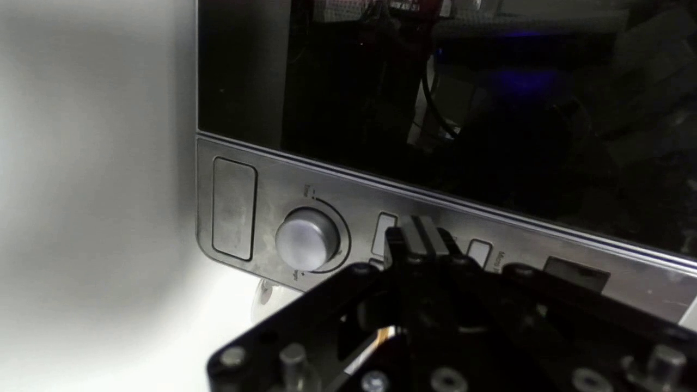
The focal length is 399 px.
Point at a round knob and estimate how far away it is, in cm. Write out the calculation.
Position in the image: (306, 239)
Opposite edges: (284, 262), (329, 218)
Size in the image = √((329 - 284)² + (262 - 218)²) = 63 px
True size ≈ 3.4 cm
Depth = focal length × true size / size in the image = 399 × 3.4 / 63 = 21.5 cm
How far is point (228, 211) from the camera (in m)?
0.228
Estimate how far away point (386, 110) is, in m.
0.177
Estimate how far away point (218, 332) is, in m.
0.338
